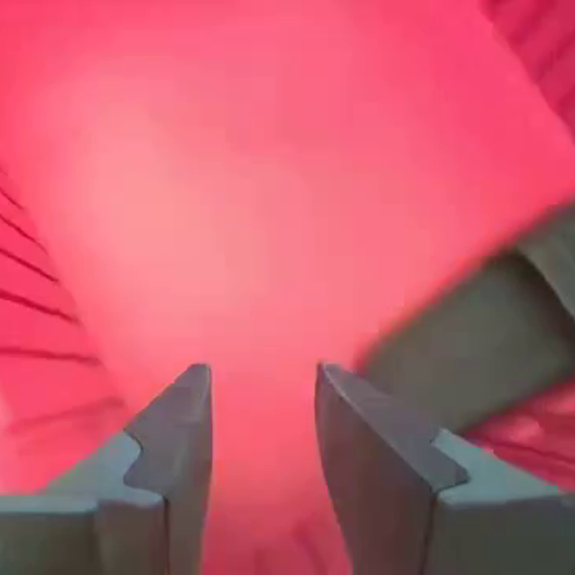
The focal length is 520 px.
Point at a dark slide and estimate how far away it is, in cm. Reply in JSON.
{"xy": [529, 312], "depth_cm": 34.2}
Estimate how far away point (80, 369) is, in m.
0.305
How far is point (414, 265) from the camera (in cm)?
38.3
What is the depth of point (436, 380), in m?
0.339
